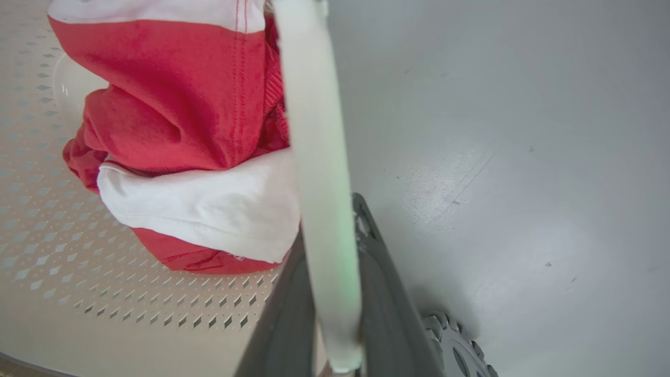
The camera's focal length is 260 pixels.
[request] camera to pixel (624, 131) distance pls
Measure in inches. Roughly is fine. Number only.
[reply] 8
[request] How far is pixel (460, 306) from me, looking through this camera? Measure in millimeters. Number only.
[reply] 290
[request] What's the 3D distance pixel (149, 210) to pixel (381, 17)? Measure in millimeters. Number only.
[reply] 222
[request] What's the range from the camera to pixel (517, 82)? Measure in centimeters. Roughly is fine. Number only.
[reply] 20
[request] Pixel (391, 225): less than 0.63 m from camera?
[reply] yes
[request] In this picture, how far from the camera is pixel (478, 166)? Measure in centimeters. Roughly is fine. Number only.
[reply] 23
